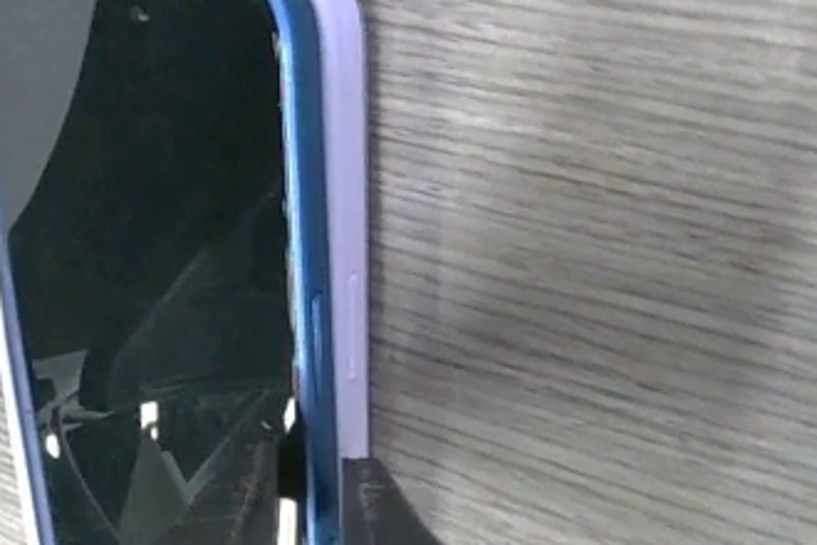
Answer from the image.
Aligning the TCP with the phone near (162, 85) requires a shift to the left.
